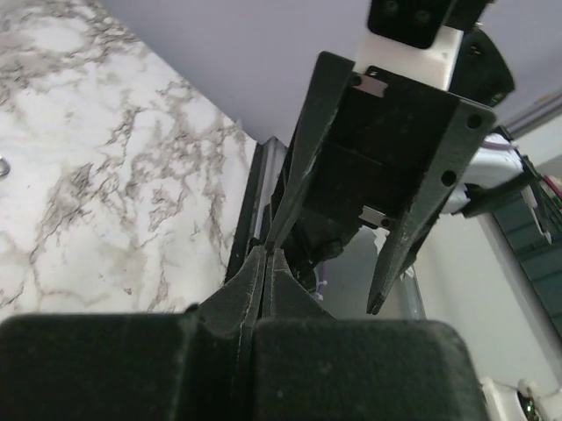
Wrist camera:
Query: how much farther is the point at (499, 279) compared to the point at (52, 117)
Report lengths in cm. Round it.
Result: 186
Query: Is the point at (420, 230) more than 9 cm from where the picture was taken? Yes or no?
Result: Yes
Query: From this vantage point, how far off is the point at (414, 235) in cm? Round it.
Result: 17
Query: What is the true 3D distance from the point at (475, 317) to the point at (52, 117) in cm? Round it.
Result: 246
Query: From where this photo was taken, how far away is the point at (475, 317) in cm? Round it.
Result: 218
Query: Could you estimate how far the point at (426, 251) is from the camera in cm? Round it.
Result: 270
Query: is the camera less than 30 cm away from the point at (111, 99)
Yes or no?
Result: No
